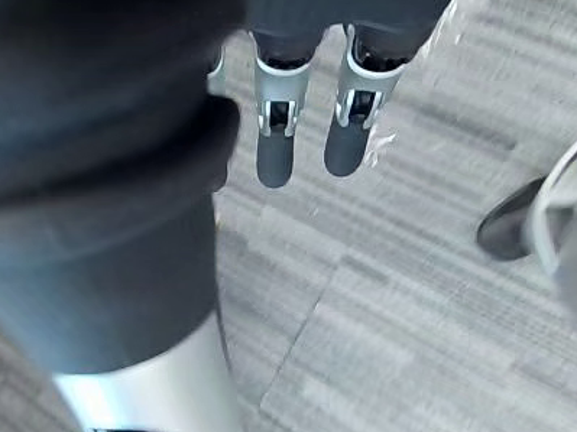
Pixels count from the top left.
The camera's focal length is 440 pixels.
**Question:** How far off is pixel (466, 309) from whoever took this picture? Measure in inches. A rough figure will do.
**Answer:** approximately 22 in

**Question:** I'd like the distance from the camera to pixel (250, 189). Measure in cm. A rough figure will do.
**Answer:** approximately 64 cm

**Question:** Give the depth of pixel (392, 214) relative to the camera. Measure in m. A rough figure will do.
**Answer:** approximately 0.59 m

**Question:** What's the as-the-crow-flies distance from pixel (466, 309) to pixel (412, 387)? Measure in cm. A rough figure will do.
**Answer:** approximately 12 cm

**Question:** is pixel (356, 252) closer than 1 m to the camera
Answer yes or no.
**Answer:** yes

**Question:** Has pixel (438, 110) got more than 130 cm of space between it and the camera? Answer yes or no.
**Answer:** no

